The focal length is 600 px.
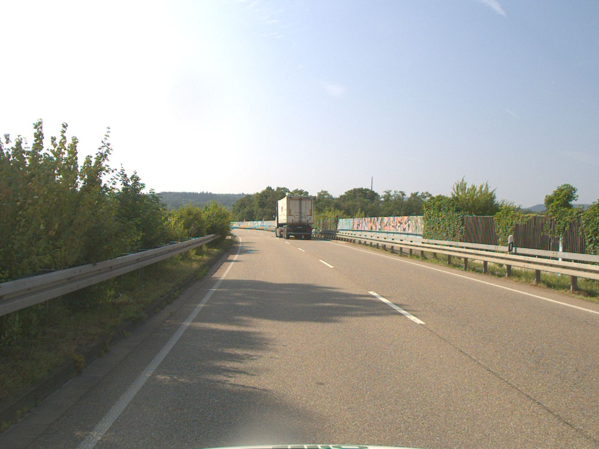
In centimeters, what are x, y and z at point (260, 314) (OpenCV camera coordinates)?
(-67, 147, 1031)

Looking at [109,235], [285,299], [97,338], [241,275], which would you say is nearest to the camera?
[97,338]

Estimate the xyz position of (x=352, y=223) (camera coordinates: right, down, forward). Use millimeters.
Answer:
(5452, -135, 62736)

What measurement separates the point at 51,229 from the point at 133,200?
20.3 ft

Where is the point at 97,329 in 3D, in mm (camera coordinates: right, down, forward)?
(-2548, 1259, 7571)

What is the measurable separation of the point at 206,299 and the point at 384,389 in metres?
7.07

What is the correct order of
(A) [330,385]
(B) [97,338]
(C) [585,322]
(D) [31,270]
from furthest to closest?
1. (C) [585,322]
2. (B) [97,338]
3. (D) [31,270]
4. (A) [330,385]

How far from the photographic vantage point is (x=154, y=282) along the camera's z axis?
1312 cm

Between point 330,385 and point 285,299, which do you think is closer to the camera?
point 330,385

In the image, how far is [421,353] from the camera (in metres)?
7.32

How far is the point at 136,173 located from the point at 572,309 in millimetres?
9994

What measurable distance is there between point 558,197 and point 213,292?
14581mm

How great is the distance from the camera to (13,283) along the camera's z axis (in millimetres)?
5830

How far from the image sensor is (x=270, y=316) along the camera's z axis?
1009 centimetres

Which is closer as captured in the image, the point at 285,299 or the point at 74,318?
the point at 74,318

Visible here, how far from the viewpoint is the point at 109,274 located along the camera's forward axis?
9.32 meters

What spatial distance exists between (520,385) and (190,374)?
329cm

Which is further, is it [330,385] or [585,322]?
[585,322]

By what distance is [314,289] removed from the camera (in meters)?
14.6

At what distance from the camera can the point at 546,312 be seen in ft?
36.5

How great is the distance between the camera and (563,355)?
7422 millimetres

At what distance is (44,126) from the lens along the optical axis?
7.14 metres

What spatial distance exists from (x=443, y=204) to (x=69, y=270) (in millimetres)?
28973
